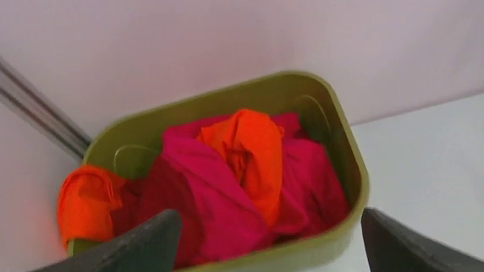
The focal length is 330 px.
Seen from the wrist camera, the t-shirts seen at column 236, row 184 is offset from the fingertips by 4.4 centimetres left.
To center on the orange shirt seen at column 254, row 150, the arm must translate left.
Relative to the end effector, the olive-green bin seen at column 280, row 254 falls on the right.
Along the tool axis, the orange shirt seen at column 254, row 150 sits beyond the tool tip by 20.1 centimetres.
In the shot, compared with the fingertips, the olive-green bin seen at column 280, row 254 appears lower.
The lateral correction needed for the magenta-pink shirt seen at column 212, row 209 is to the left.
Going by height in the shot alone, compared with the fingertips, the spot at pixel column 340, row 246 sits lower.
